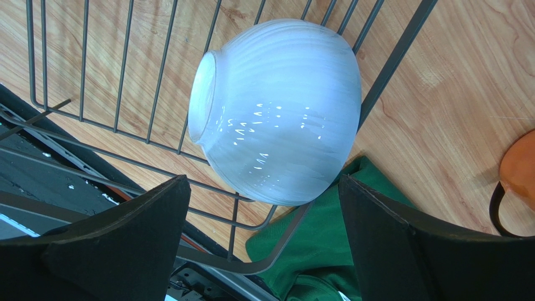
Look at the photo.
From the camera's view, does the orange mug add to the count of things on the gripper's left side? No.
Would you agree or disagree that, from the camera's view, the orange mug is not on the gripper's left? Agree.
